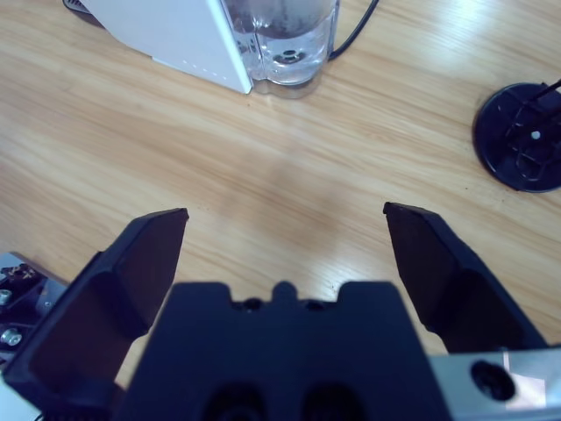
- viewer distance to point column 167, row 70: 0.30 meters
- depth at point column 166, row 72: 0.30 meters
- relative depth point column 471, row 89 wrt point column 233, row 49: 0.05 meters
